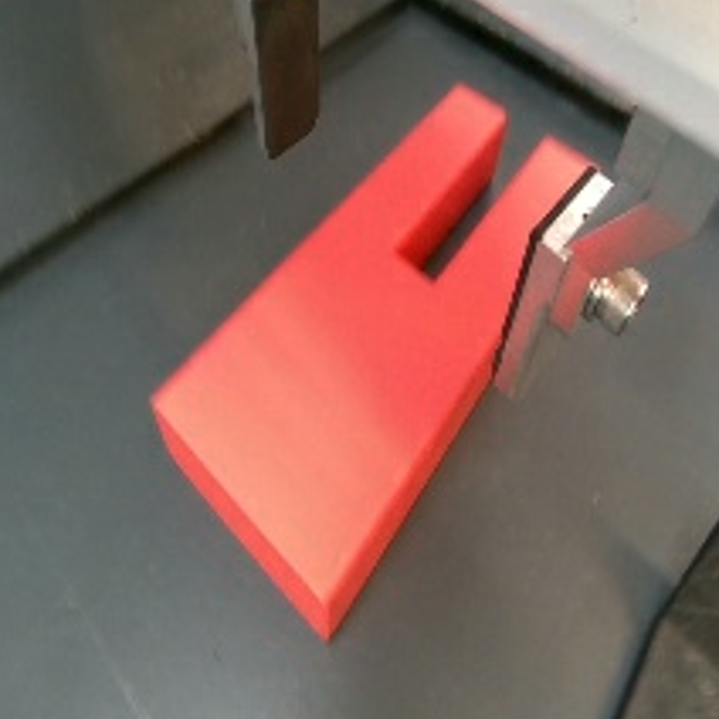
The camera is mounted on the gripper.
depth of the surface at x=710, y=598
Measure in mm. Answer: About 132 mm
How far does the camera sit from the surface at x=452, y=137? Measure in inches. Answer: About 7.7 in
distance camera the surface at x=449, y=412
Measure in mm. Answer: About 144 mm
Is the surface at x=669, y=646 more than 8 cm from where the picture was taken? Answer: Yep
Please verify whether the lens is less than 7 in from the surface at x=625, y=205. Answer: Yep
